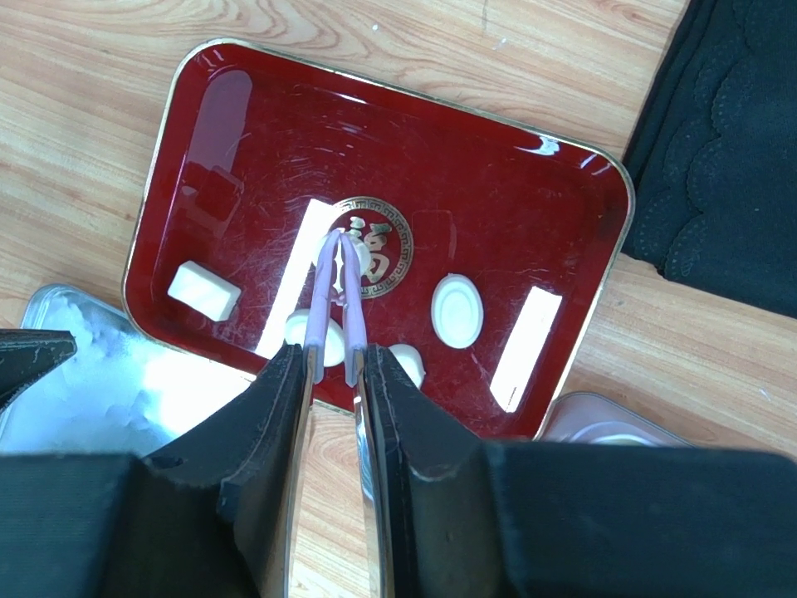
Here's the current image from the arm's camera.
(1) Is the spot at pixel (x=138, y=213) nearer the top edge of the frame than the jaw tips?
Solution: Yes.
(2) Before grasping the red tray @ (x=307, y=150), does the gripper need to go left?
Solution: Yes.
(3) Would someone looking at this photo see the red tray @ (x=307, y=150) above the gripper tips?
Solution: Yes.
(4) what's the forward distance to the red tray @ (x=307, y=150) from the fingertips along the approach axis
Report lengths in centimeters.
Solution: 16.4 centimeters more.
